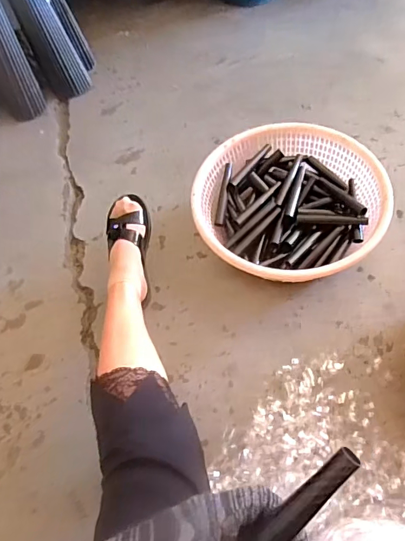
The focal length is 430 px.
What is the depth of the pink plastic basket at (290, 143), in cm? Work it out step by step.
Edge pixels: (190, 201), (394, 201)
Real size ≈ 44.9 cm
Size in pixels = 394 - 190 = 204 px
Depth = focal length * real size / size in pixels = 430 * 44.9 / 204 = 94.6 cm
